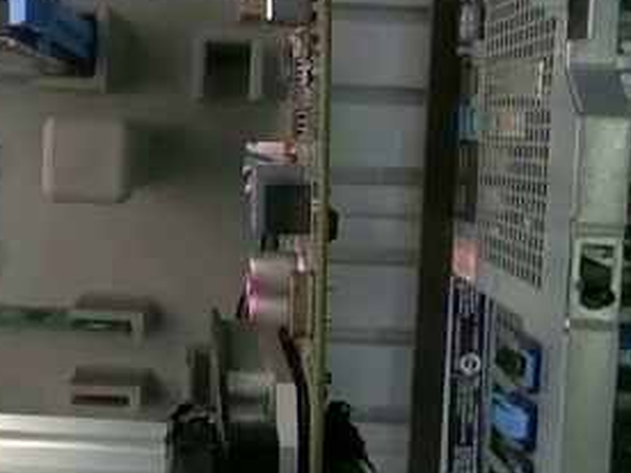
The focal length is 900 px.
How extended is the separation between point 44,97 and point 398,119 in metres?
0.174

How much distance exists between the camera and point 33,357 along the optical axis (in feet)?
1.439

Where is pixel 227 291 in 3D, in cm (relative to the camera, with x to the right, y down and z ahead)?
(-4.4, 2.7, 44.5)

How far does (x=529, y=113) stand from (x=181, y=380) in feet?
0.711

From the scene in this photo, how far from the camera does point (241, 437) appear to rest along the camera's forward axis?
13.1 cm

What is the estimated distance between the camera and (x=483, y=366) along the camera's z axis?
44.4cm

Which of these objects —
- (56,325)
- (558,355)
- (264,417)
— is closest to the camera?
(264,417)

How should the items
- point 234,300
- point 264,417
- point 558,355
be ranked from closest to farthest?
point 264,417 → point 558,355 → point 234,300

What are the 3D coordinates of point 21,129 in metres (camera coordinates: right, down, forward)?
(-0.144, -0.052, 0.426)

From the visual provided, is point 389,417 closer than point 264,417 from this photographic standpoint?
No

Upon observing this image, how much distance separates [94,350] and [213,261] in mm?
73

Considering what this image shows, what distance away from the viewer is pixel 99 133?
294 mm

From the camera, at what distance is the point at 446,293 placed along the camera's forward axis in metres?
0.439

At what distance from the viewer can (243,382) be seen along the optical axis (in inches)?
5.52

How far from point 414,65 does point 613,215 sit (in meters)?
0.182

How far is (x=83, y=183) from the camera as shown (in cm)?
29.5

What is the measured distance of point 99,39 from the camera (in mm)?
390

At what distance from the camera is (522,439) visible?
32.2 cm

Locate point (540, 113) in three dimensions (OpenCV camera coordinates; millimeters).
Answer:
(76, -43, 316)

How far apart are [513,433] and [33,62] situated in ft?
0.733

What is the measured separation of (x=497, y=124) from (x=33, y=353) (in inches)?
9.68

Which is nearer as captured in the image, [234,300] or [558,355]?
[558,355]
